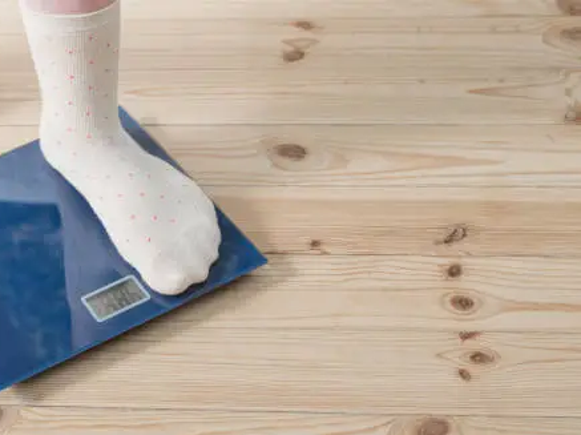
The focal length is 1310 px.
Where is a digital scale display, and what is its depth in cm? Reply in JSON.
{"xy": [116, 298], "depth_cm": 136.2}
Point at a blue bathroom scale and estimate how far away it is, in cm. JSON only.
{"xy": [35, 264], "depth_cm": 138.9}
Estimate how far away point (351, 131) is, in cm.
156.3
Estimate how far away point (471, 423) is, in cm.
129.7
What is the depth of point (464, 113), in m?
1.581
